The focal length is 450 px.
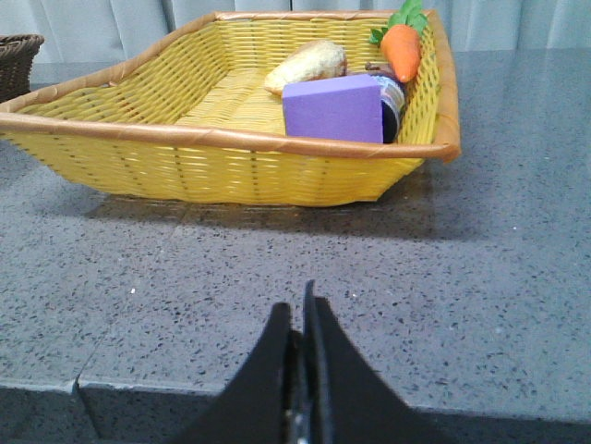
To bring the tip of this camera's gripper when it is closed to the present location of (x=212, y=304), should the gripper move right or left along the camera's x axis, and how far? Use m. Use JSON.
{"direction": "left", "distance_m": 0.043}

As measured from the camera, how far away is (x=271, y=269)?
0.252 meters

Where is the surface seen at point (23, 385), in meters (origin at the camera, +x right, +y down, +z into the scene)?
(-0.114, 0.074, 0.195)

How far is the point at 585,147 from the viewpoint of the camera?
368 millimetres

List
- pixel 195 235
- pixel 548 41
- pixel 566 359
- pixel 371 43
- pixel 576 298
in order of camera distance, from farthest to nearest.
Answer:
pixel 548 41 → pixel 371 43 → pixel 195 235 → pixel 576 298 → pixel 566 359

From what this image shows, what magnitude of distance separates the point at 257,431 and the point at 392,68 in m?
0.405

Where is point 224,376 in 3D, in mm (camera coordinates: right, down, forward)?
(-29, 70, 192)

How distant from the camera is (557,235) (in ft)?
0.874

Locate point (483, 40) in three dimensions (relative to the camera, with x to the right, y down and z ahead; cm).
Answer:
(28.5, -25.5, 68.6)

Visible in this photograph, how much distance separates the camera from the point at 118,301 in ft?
0.778

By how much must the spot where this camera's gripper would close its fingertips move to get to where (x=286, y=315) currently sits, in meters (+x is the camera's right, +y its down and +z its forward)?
(-0.004, -0.008, -0.014)

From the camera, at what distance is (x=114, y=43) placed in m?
0.755

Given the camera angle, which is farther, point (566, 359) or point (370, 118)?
point (370, 118)

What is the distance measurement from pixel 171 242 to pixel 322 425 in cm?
22.9

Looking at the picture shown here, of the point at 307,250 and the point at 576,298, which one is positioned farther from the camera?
the point at 307,250

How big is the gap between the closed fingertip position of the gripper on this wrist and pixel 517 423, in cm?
11.0

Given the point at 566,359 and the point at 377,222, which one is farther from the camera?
the point at 377,222

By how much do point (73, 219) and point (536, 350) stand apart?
0.284 metres

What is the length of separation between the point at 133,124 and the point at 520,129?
332mm

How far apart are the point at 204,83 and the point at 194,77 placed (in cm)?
1.5

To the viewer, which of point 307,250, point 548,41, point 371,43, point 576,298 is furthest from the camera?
point 548,41

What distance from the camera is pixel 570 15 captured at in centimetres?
65.1

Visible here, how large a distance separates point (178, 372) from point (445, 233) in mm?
169

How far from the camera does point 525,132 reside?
1.316 ft

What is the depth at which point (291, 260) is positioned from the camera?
25.8 centimetres

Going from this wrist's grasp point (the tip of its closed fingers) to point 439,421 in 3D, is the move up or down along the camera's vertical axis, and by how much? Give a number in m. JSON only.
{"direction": "down", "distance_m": 0.049}

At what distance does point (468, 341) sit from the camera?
0.201 meters
